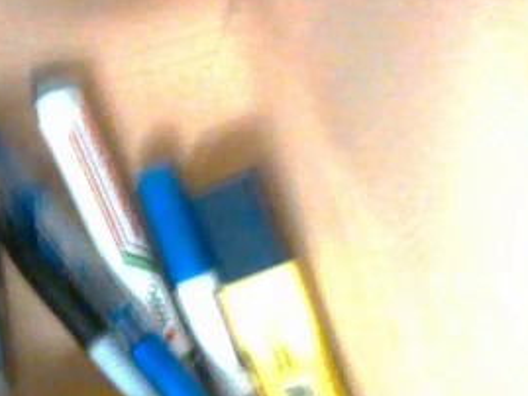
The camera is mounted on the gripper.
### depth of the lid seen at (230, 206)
roughly 208 millimetres

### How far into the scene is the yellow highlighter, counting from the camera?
roughly 211 millimetres

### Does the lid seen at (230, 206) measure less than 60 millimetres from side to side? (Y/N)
Y

